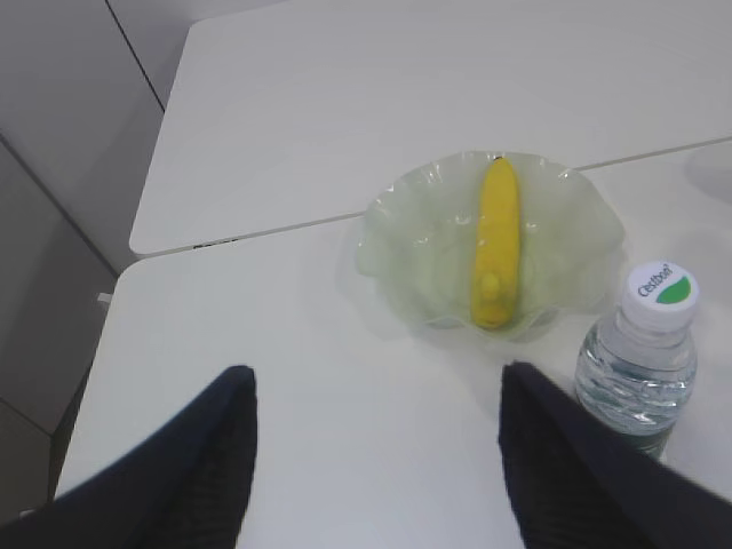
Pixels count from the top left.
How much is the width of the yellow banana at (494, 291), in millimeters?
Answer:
roughly 35 mm
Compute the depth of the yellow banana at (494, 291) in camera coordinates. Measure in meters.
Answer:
roughly 0.390 m
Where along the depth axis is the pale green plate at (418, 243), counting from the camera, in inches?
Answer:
roughly 21.2 in
